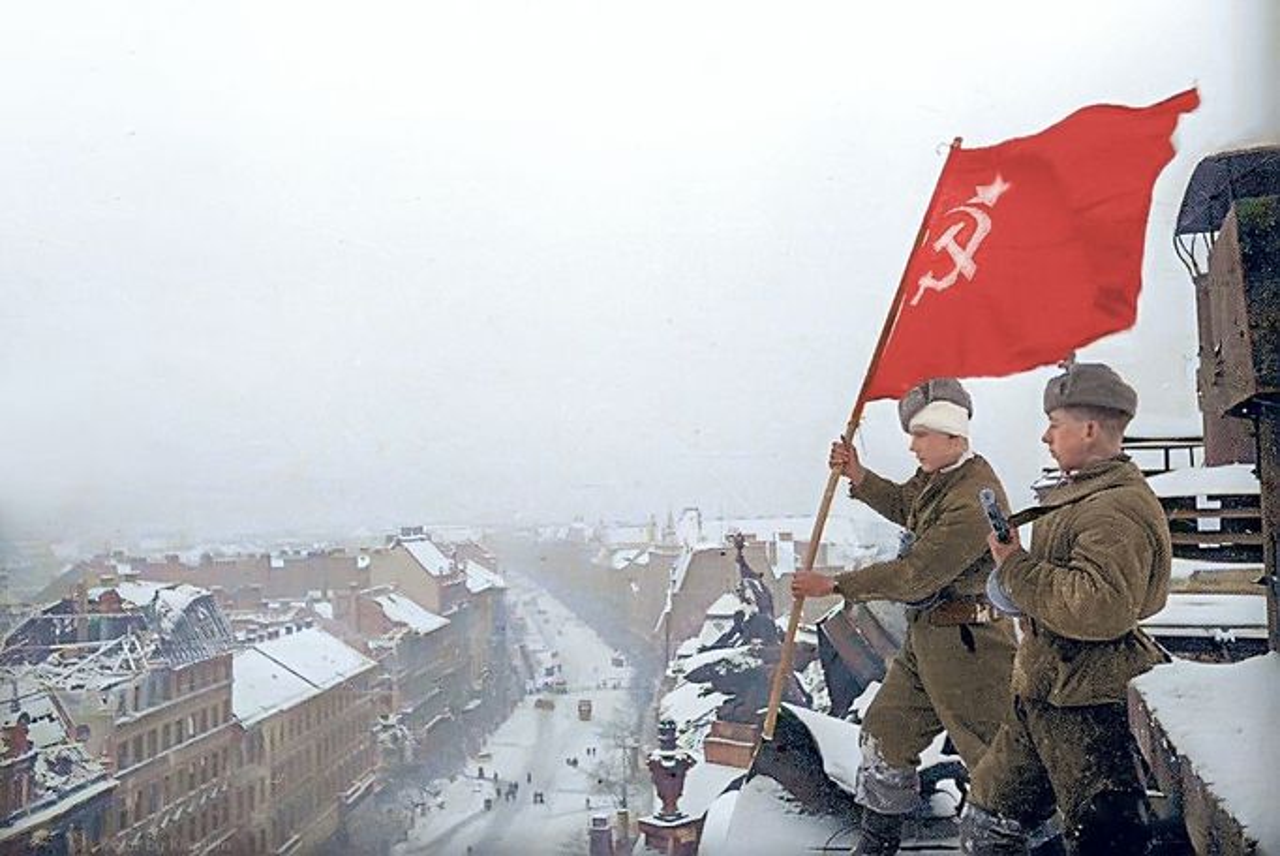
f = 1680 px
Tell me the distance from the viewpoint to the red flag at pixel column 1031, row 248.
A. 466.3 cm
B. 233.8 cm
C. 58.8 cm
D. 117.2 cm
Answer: A
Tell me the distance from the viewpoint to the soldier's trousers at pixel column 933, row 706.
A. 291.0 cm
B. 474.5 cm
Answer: B
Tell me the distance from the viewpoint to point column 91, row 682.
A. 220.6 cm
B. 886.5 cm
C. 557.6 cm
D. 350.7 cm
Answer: C
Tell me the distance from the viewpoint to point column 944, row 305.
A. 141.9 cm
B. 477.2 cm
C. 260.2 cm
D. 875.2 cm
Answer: B
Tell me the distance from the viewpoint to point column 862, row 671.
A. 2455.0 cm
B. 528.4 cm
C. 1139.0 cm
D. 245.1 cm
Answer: B
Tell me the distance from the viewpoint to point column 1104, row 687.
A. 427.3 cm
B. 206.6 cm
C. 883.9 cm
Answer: A
